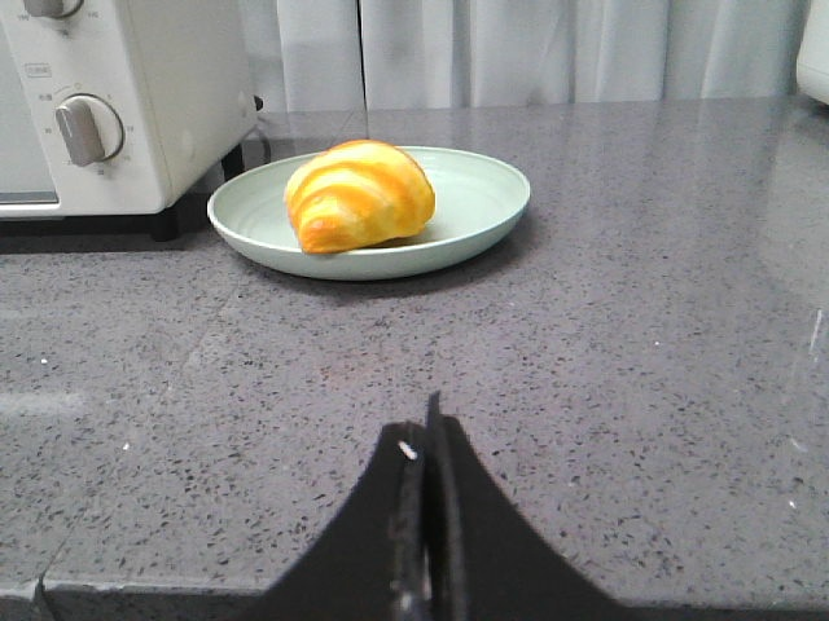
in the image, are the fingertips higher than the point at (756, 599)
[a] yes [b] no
a

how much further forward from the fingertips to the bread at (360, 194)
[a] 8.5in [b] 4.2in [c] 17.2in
a

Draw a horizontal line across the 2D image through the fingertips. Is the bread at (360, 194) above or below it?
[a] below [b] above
b

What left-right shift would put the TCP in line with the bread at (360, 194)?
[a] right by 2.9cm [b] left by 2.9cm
b

